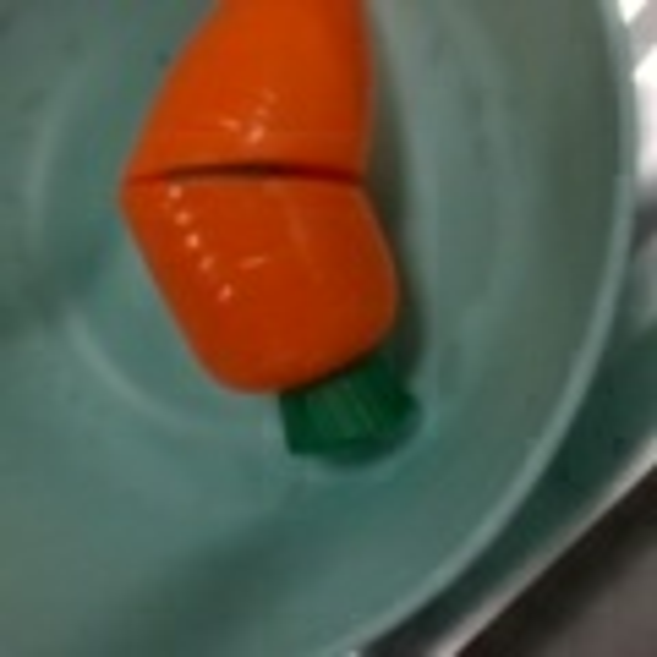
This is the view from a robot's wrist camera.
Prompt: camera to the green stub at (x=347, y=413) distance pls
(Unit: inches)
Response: 4.8 inches

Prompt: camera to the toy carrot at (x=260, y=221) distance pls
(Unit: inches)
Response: 4.4 inches

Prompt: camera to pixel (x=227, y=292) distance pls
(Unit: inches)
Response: 4.5 inches

